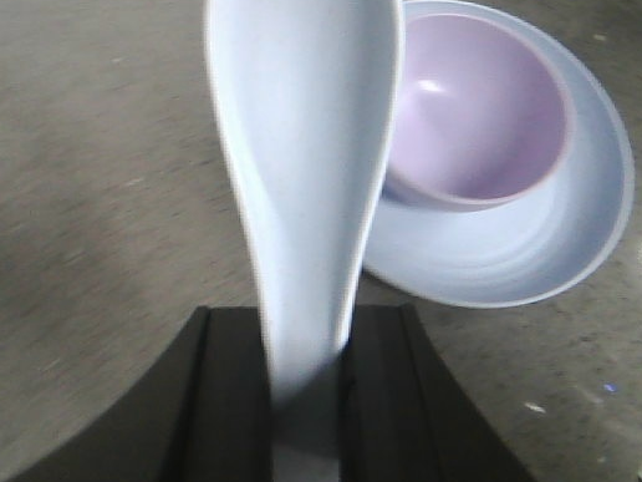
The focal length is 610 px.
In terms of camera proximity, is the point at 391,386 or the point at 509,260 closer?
the point at 391,386

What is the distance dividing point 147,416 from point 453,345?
0.31 metres

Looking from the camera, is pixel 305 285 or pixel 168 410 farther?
pixel 305 285

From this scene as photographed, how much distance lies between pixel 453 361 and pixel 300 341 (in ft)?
0.93

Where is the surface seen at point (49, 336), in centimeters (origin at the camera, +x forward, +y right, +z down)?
(33.8, -14.9, 5.2)

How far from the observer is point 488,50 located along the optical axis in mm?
394

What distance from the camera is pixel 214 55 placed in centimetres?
11.4

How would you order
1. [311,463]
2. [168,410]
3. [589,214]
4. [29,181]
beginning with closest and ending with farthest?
[168,410] < [311,463] < [29,181] < [589,214]

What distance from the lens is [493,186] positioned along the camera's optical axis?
374 mm

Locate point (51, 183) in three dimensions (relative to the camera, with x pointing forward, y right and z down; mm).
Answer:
(371, -165, -35)

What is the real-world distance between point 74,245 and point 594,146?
0.34 meters

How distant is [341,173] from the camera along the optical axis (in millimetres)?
114

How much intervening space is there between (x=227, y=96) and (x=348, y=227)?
0.113 ft

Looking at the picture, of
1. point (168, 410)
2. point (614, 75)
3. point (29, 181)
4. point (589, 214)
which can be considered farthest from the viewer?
point (614, 75)

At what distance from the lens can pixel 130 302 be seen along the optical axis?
352 millimetres

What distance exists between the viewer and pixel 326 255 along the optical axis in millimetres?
111

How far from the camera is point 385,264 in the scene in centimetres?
37.0

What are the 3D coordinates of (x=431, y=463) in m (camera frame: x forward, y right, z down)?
(0.075, 0.013, 0.026)

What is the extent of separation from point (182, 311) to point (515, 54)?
0.26 metres

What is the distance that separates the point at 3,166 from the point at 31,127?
0.03 metres

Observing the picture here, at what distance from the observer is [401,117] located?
0.41 metres

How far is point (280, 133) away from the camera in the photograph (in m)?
0.12

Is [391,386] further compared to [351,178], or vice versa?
[351,178]
